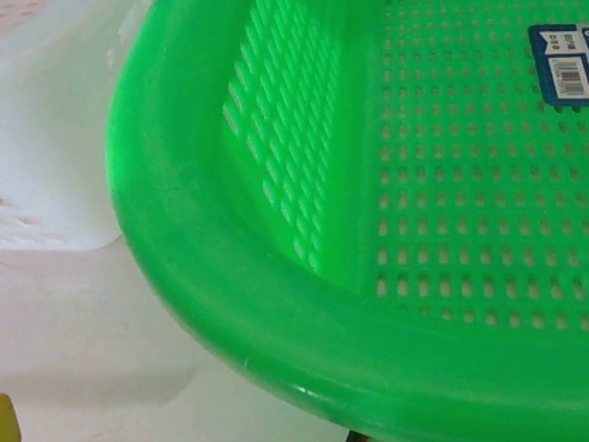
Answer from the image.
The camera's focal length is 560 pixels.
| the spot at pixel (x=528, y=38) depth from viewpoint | 247 mm |
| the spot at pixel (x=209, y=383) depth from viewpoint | 168 mm |
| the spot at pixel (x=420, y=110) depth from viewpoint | 228 mm |
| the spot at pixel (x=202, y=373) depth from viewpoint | 170 mm |
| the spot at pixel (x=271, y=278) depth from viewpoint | 77 mm |
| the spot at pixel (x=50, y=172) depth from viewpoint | 140 mm |
